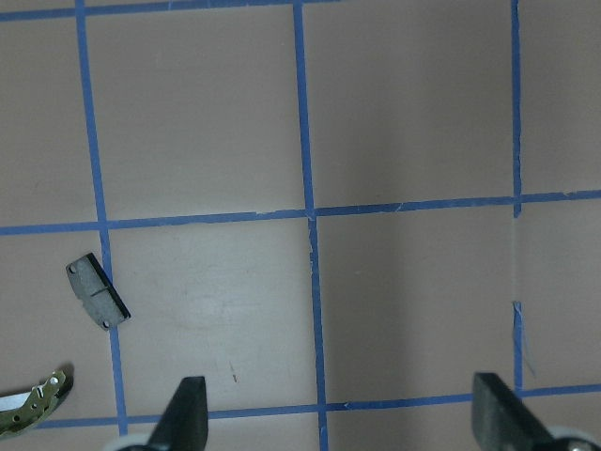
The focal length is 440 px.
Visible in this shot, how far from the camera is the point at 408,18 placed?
46.7cm

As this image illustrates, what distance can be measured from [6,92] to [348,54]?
371 millimetres

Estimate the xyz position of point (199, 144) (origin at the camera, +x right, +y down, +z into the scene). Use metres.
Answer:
(-0.120, -0.092, 0.485)

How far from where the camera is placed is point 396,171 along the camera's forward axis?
19.79 inches

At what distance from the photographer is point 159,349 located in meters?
0.52

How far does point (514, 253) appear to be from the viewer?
1.735ft

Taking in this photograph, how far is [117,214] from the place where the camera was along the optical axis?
1.625ft

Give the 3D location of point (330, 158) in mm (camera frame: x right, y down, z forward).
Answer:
(24, -78, 494)

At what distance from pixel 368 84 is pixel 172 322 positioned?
352 mm

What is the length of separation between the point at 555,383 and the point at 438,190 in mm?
290

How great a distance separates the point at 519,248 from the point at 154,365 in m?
0.46

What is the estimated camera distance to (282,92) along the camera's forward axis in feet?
1.57

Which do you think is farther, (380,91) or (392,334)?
(392,334)

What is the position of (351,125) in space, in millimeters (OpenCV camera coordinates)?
(48, -114, 488)

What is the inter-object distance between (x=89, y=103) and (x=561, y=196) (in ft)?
1.79

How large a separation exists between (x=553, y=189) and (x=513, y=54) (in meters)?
0.16

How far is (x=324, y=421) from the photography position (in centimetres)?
53.4

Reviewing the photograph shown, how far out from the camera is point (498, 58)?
48.0 cm

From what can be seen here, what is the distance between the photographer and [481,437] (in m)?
0.13
